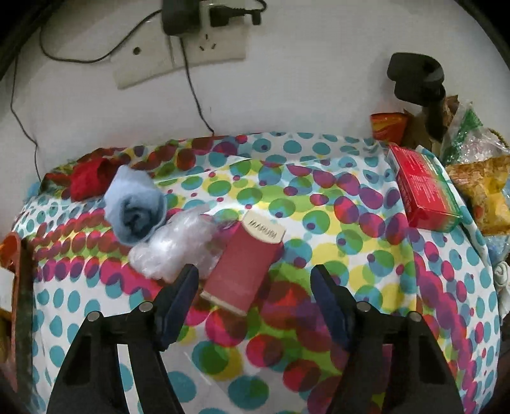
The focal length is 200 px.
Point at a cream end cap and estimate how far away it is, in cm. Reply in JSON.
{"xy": [264, 227], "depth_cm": 12.4}
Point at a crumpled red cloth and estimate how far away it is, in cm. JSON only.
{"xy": [89, 178], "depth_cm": 18.0}
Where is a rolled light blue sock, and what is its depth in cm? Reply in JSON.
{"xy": [137, 207], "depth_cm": 13.2}
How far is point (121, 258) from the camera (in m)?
0.15
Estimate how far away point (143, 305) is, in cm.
7.1
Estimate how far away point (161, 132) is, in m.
0.24
